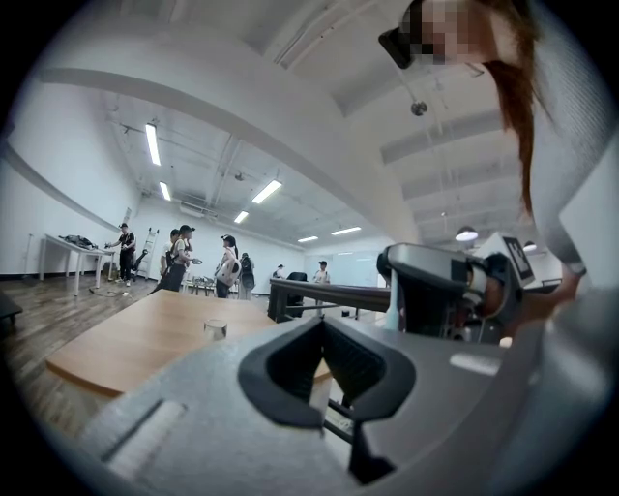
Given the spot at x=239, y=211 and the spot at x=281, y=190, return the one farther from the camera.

spot at x=239, y=211

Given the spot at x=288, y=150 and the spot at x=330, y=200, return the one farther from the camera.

spot at x=330, y=200

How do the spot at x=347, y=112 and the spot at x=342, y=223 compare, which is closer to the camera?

spot at x=347, y=112

